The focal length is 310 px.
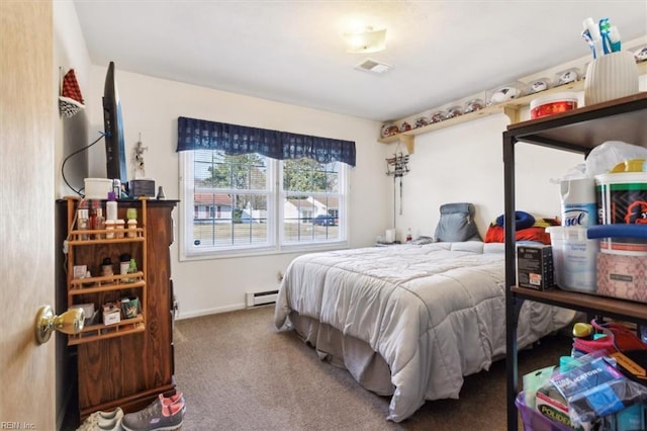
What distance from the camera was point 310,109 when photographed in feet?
13.8

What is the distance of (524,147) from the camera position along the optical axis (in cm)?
325

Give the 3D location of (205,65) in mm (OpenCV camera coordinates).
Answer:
(-1136, -1448, 2977)

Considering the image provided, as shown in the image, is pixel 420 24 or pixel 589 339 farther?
pixel 420 24

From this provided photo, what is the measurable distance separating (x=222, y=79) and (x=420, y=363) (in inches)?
126

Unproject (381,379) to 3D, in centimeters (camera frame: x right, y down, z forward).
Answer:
(35, 100, 188)

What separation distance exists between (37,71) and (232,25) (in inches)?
80.8

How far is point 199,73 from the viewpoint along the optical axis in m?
3.15

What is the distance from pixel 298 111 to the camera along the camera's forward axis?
411cm

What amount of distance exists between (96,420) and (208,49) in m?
2.72

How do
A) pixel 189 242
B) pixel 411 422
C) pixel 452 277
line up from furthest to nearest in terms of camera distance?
pixel 189 242 → pixel 452 277 → pixel 411 422

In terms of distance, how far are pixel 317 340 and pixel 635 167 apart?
2.20m

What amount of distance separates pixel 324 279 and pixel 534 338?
1617mm

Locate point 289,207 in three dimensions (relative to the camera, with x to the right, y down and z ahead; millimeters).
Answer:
(-451, -101, 4113)

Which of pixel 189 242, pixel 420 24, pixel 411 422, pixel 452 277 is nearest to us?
pixel 411 422

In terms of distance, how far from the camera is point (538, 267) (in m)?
0.81

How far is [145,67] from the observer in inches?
119

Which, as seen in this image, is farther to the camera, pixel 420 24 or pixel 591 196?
pixel 420 24

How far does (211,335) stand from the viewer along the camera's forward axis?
9.39 ft

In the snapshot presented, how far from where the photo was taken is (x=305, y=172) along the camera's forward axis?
14.0 ft

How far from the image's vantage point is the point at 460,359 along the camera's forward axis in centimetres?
173

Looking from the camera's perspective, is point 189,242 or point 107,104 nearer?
point 107,104

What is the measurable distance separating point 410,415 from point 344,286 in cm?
84
